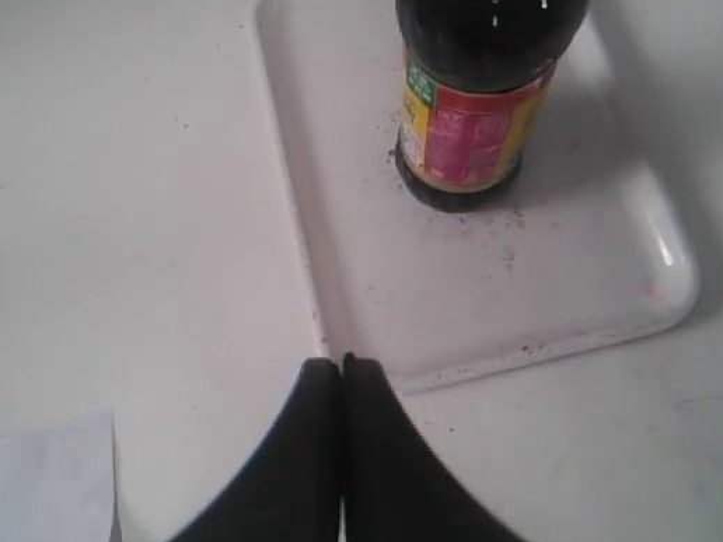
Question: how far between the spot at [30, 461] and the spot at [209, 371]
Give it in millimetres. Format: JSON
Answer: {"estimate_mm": 99}

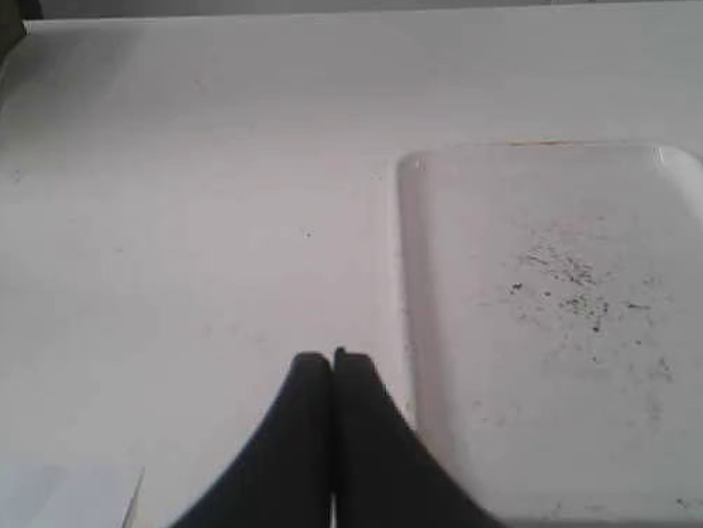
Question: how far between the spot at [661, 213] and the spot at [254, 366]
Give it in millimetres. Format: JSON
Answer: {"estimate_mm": 254}

